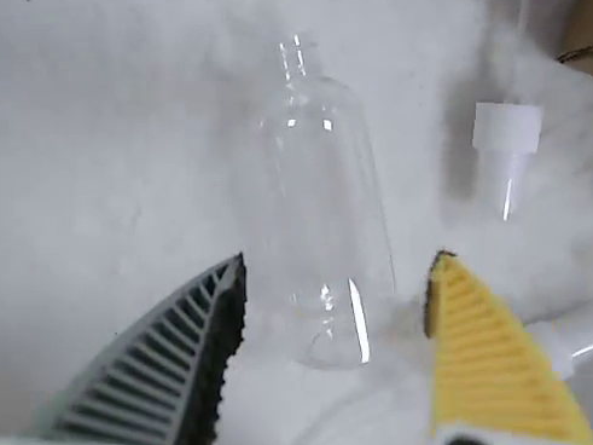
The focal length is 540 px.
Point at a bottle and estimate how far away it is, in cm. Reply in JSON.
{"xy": [327, 271], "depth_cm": 21.6}
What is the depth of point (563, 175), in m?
0.21
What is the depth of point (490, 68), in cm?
20.6
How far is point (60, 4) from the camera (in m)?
0.20
